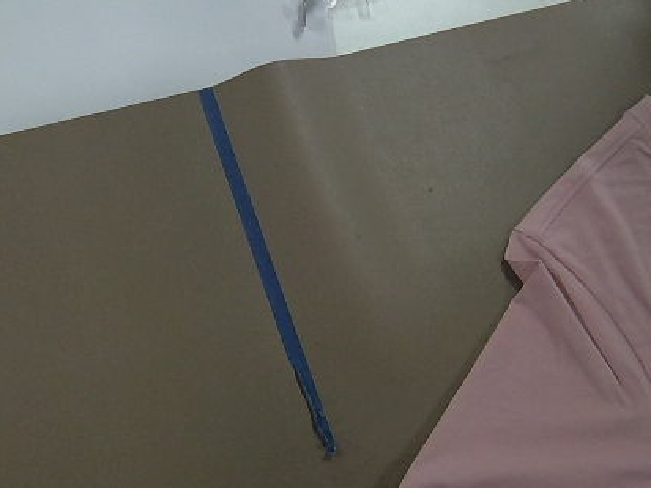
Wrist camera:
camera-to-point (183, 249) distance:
45.1 cm
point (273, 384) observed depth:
42.6 cm
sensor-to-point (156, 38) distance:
62.1 cm
